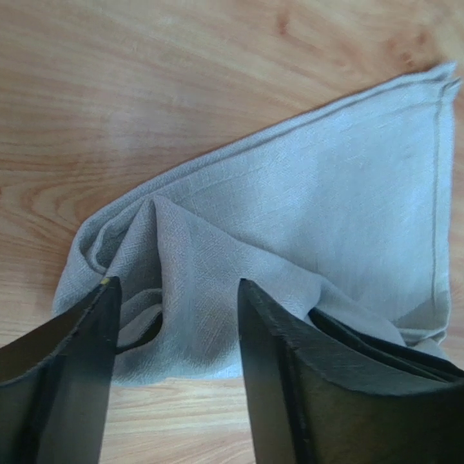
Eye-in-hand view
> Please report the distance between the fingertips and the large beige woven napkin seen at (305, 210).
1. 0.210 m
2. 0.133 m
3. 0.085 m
3. 0.085 m
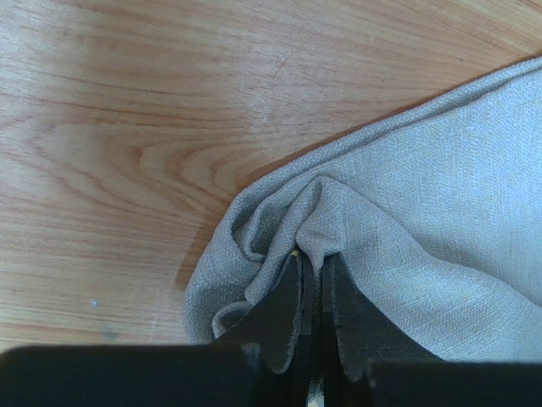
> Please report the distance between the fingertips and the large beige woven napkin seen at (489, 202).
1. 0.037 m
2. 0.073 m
2. 0.073 m
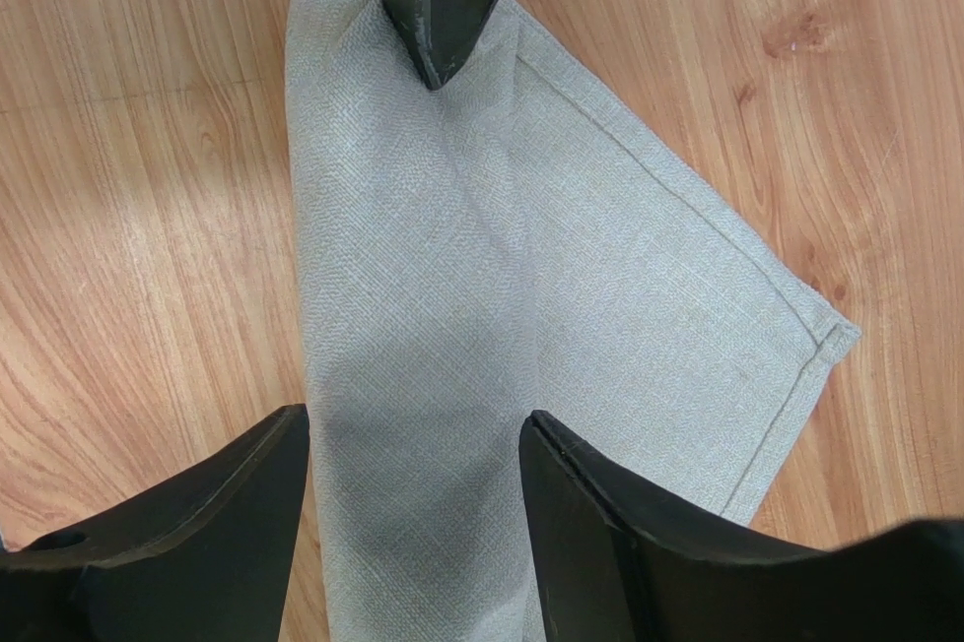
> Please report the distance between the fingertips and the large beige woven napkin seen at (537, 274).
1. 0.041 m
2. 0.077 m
2. 0.077 m
